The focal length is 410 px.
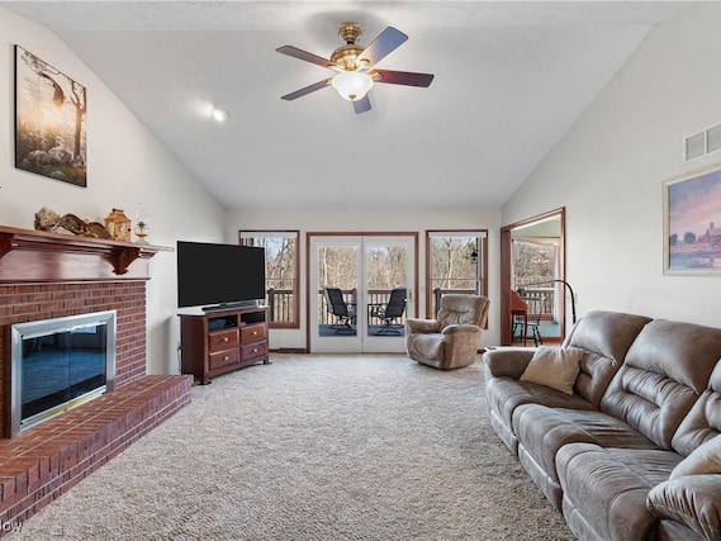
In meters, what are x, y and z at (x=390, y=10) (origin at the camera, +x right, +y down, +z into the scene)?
(0.20, -1.69, 2.68)

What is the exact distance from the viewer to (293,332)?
639 cm

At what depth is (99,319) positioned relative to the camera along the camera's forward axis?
3.43 meters

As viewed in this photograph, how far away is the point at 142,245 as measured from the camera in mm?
3686

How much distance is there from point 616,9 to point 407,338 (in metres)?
4.14

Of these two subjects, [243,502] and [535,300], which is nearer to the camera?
[243,502]

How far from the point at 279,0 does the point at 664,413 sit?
3209 mm

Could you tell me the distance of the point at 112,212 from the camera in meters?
3.59

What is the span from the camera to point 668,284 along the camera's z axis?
9.46 feet

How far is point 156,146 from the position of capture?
14.6 ft

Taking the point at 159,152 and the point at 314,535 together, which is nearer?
the point at 314,535

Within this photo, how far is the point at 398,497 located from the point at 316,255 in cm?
443

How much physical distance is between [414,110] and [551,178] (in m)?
1.80

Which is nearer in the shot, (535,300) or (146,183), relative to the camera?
(146,183)

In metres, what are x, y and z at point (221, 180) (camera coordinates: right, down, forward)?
(-1.84, -1.19, 5.45)

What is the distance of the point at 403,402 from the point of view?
13.1 feet

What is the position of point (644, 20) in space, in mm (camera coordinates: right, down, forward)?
(1920, -1690, 2812)

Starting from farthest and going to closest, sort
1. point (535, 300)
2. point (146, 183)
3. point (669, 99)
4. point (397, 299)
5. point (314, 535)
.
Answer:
point (535, 300) → point (397, 299) → point (146, 183) → point (669, 99) → point (314, 535)

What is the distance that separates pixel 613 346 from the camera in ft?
9.34

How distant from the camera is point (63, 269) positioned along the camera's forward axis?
9.74 feet

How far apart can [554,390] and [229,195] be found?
478cm

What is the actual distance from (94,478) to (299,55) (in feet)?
9.48

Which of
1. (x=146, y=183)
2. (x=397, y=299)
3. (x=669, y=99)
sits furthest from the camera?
(x=397, y=299)
